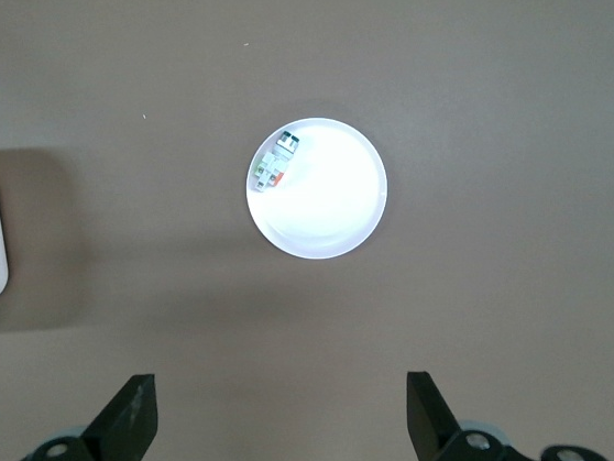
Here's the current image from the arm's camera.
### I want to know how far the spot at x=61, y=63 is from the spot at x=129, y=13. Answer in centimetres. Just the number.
11.4

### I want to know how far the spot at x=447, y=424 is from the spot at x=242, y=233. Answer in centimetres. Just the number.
49.0

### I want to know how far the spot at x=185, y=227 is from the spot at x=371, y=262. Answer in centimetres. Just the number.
26.0

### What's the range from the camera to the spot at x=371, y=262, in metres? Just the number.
0.584

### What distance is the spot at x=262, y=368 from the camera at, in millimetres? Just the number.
609

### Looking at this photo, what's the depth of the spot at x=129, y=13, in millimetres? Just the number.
555

